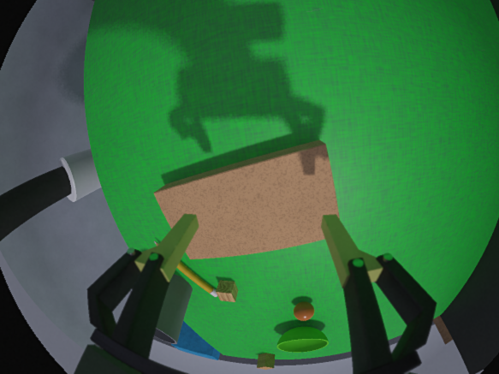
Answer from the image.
What advance is still needed to bring the fingertips level with the ball (cm)?
Answer:
3.8 centimeters.
What distance along the pointing axis separates the jaws from the bowl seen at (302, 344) (cm)?
Answer:
3.2 centimeters.
In the image from the wrist camera, what shift lines the gripper up on the bowl (cm)?
Answer:
Right: 7.1 centimeters, down: 37.7 centimeters.
how much to nudge the hand left or right for the block seen at (227, 291)
In cm, please.
Answer:
Left: 5.4 centimeters.
Does the cup lie on the left-hand or right-hand side of the gripper?
Answer:
Left.
